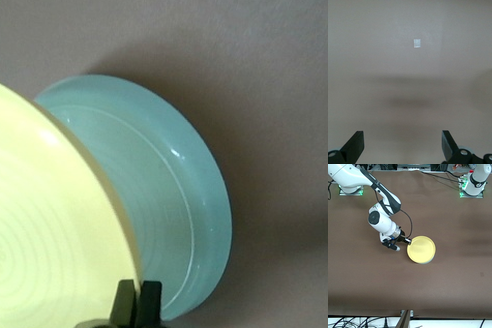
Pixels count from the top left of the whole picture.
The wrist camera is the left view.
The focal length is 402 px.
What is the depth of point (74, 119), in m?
0.243
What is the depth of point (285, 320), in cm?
24.1
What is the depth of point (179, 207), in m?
0.234
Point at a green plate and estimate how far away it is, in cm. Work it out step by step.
Pixel: (168, 211)
Endpoints: (93, 74), (216, 285)
Size in pixels = √((216 - 93)² + (285 - 74)²) = 244 px
Physical size ≈ 15.1 cm
Distance from the camera = focal length × physical size / size in pixels = 402 × 15.1 / 244 = 24.9 cm
